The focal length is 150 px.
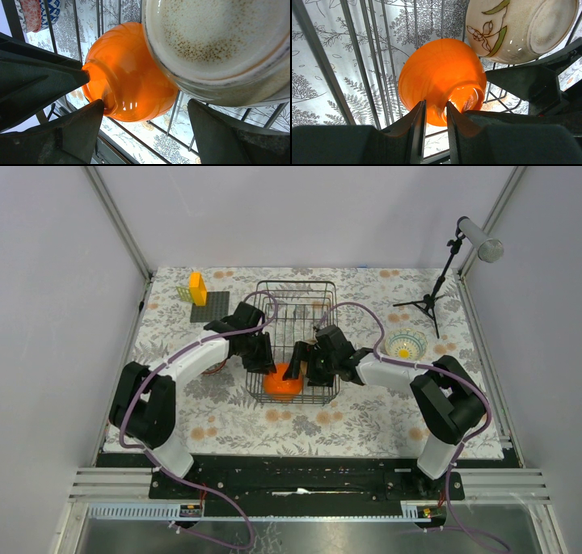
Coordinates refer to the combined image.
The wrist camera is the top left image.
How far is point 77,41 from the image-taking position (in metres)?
0.284

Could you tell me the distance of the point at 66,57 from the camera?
15.2 centimetres

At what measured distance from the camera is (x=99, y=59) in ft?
0.449

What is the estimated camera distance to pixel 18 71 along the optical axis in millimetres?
116

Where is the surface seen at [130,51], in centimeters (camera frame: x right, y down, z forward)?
(-1.3, -2.8, 12.8)

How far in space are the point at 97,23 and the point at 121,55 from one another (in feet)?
0.461

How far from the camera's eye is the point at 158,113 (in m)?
0.151

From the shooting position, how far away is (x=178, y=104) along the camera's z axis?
0.188 metres

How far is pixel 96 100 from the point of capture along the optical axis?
13.5 cm

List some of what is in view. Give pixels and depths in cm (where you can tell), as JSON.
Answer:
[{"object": "orange bowl", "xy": [130, 78], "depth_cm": 12.6}, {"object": "cream bowl", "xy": [218, 41]}]

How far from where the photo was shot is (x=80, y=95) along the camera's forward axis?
371 millimetres

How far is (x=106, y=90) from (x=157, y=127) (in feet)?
0.416

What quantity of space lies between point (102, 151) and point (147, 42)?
372mm

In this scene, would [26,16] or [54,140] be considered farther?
[26,16]

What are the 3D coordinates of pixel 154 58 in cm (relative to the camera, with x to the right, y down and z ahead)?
(0.6, -2.0, 11.9)

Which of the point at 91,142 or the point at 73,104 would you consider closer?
the point at 91,142

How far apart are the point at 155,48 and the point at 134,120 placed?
0.074 meters

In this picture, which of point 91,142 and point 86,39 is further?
point 86,39
